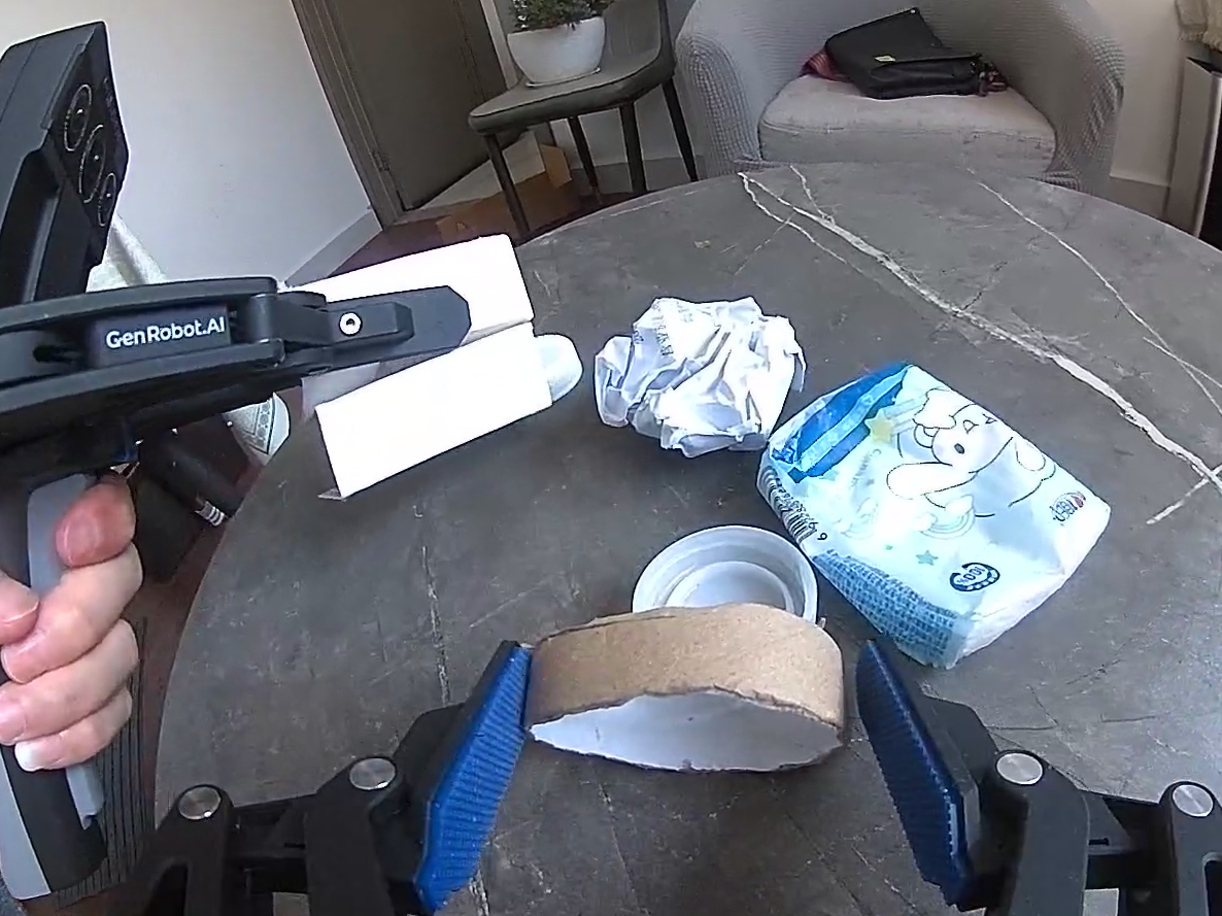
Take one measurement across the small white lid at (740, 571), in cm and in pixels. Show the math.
Real span ≈ 3.8 cm
Edge pixels: (648, 566), (813, 576)
Span in pixels = √((813 - 648)² + (576 - 566)²) = 165 px
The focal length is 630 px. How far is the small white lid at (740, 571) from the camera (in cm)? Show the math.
Depth = focal length · real span / span in pixels = 630 · 3.8 / 165 = 14.5 cm
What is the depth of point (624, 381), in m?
0.171
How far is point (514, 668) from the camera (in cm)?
10.7
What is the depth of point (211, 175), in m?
1.383
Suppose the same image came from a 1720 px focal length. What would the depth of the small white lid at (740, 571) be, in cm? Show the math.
Depth = focal length · real span / span in pixels = 1720 · 3.8 / 165 = 39.6 cm
